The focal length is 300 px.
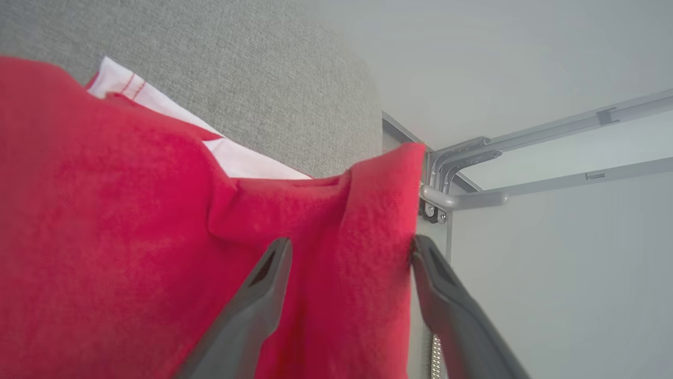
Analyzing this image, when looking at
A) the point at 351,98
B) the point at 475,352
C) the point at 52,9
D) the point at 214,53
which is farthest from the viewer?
the point at 351,98

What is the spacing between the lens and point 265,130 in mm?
200

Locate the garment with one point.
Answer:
(377, 219)

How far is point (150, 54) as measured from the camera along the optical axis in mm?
165

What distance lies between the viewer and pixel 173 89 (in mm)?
169

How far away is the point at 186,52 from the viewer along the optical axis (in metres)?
0.179

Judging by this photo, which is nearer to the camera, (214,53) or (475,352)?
(475,352)

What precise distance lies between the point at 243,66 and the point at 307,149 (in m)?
0.066

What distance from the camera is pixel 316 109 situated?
23.6cm

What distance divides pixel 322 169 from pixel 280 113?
0.049 metres

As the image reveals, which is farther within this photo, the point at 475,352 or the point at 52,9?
the point at 52,9

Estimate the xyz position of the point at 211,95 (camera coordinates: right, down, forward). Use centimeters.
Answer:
(-7.3, -5.5, 18.2)

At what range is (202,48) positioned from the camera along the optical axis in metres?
0.186

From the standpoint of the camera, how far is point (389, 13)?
1.672 feet

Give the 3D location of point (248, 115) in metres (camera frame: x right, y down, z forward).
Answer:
(-0.056, -0.047, 0.195)

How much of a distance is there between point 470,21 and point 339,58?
0.339 meters

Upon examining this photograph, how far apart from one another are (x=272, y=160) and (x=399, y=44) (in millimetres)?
460

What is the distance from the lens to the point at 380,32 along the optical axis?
1.755 feet
